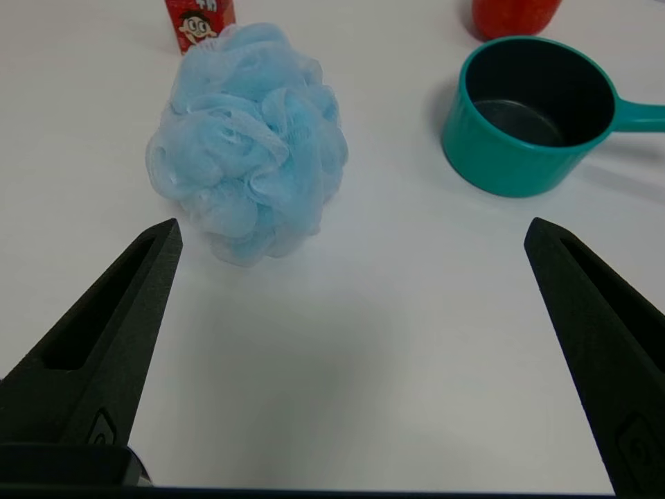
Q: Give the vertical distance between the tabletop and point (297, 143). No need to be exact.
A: Its height is 87 mm.
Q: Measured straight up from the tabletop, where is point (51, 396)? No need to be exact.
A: Its height is 223 mm.
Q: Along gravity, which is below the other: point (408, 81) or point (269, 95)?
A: Point (408, 81) is lower.
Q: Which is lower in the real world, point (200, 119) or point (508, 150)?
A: Point (508, 150) is lower.
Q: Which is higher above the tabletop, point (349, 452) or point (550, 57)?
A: It's point (550, 57).
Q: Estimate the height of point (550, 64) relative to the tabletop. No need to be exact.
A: It's 49 mm up.
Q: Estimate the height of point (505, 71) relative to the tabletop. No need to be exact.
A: It's 36 mm up.
